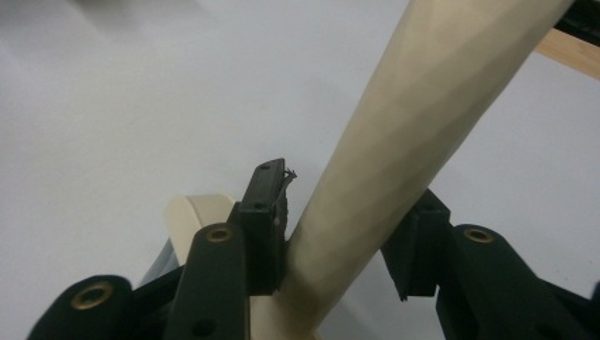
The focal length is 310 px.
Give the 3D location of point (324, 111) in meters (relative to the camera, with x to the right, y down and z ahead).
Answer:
(0.020, -0.047, 0.249)

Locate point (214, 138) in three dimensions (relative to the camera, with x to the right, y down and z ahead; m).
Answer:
(-0.064, -0.024, 0.230)

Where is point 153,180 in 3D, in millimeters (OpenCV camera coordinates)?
(-99, 7, 208)

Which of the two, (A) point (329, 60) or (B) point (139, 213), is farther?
(A) point (329, 60)

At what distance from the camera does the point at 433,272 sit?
0.077 meters

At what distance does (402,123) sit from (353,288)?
13.7 centimetres

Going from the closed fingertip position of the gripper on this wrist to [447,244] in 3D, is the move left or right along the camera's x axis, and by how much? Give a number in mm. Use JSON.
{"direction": "right", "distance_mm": 26}

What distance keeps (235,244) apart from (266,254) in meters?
0.012

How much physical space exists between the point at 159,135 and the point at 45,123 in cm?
8.8

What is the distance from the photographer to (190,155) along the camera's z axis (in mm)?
221

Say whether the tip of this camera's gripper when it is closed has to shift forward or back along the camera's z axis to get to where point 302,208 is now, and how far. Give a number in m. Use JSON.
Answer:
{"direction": "forward", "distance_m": 0.090}

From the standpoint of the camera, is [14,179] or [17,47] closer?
[14,179]

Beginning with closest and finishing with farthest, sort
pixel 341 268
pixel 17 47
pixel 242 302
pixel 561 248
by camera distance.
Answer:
pixel 242 302, pixel 341 268, pixel 561 248, pixel 17 47

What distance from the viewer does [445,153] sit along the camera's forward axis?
6.5 cm

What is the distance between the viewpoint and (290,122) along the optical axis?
24.1 centimetres

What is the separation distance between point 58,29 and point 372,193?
36.4 centimetres

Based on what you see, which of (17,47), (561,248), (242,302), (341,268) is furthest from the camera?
(17,47)

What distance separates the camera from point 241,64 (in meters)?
0.275

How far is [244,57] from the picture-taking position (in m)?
0.281

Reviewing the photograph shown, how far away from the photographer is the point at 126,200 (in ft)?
0.656

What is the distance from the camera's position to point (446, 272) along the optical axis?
0.072 metres

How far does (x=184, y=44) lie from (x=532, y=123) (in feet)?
1.023

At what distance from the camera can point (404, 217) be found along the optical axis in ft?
0.260

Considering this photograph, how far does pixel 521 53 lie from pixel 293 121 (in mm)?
192

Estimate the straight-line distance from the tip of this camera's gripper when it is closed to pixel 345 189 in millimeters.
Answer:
41

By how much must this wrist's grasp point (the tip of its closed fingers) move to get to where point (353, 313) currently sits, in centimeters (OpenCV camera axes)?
(2.1, 7.3, 5.6)

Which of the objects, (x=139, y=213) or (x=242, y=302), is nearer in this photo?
(x=242, y=302)
